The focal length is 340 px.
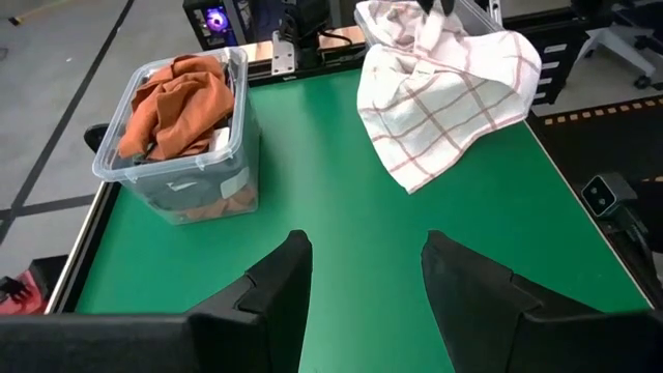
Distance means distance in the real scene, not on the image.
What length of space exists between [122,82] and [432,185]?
2868mm

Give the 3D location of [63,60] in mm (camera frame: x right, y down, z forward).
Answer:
(-2410, -1149, 2950)

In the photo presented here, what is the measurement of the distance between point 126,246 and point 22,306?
0.838 m

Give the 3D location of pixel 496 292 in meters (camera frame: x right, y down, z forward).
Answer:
(0.032, 0.020, 0.065)

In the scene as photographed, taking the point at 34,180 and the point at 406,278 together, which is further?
the point at 34,180

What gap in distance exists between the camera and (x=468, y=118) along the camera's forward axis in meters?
0.506

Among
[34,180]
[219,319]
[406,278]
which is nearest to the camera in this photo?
[219,319]

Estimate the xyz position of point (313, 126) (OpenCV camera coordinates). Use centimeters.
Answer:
(-4.1, -12.1, 64.6)

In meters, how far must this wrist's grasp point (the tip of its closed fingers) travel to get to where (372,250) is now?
0.371

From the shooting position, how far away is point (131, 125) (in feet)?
1.495

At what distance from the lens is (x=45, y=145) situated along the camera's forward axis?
87.43 inches

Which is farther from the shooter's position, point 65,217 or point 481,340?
point 65,217

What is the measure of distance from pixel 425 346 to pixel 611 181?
319 millimetres

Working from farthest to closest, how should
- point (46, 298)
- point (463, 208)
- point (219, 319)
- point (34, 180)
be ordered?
point (34, 180), point (46, 298), point (463, 208), point (219, 319)

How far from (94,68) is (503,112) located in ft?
10.979

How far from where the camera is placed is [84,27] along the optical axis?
3.321 meters

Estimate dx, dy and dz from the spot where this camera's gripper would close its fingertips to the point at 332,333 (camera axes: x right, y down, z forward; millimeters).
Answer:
(-14, 156, 300)

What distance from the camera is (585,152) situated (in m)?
1.565

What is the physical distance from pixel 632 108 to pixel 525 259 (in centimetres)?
186.6

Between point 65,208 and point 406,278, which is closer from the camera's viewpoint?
point 406,278

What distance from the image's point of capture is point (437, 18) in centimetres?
49.4

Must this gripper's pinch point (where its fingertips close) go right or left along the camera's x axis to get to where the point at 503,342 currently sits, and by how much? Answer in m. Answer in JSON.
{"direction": "right", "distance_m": 0.022}

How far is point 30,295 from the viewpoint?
1032mm

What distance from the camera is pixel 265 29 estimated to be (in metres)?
2.357

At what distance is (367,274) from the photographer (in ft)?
1.481

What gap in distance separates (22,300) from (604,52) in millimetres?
3041

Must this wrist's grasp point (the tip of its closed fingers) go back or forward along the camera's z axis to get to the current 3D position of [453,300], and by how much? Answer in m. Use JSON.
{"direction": "back", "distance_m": 0.027}
